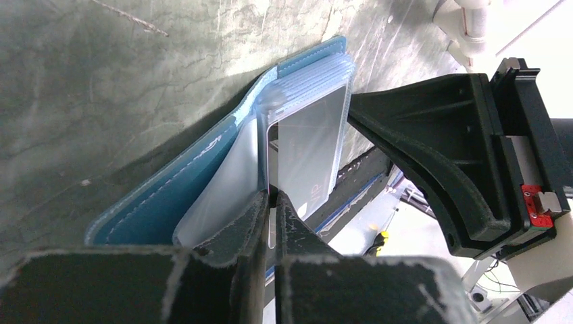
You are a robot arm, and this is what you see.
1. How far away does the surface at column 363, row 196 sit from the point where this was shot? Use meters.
The range from the camera to the surface at column 363, row 196 is 0.403m.
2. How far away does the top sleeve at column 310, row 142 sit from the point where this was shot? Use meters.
The range from the camera to the top sleeve at column 310, row 142 is 0.149m.
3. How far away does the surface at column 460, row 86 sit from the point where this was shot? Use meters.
The range from the camera to the surface at column 460, row 86 is 0.185m.
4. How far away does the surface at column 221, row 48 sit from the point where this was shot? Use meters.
The range from the camera to the surface at column 221, row 48 is 0.107m.
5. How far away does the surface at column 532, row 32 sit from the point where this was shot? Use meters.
The range from the camera to the surface at column 532, row 32 is 0.463m.
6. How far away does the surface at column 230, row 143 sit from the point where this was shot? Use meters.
The range from the camera to the surface at column 230, row 143 is 0.119m.
